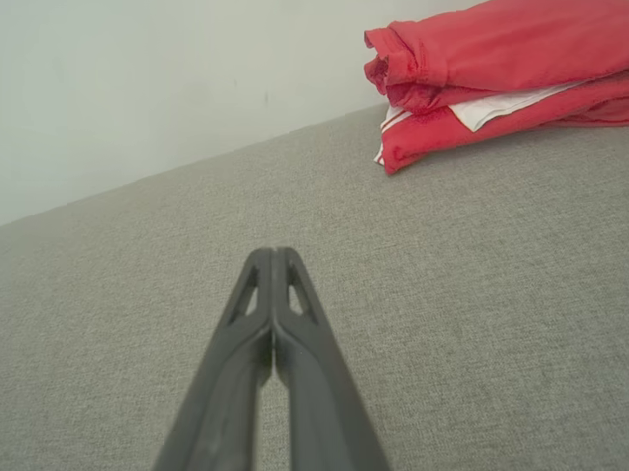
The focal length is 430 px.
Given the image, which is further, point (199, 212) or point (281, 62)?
point (281, 62)

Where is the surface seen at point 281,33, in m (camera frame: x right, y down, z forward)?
(-0.041, -0.258, 0.531)

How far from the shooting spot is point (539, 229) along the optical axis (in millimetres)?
230

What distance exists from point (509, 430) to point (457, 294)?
65mm

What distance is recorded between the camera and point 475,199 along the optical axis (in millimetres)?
261

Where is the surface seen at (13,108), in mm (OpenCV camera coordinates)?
(-439, -185, 586)

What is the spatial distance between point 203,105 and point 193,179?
0.819 ft

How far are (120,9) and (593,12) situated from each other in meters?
0.51

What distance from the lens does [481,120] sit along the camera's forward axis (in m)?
0.28

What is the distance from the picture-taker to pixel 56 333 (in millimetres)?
274

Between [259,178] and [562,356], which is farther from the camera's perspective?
[259,178]

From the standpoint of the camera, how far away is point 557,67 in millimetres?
271

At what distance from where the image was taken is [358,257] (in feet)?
0.82

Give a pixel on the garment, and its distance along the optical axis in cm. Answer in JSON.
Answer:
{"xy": [537, 68], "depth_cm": 27.5}

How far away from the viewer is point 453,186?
0.28 m

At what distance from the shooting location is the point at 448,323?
20.5 cm

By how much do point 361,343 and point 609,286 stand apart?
112 millimetres

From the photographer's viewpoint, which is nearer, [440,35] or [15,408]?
[15,408]
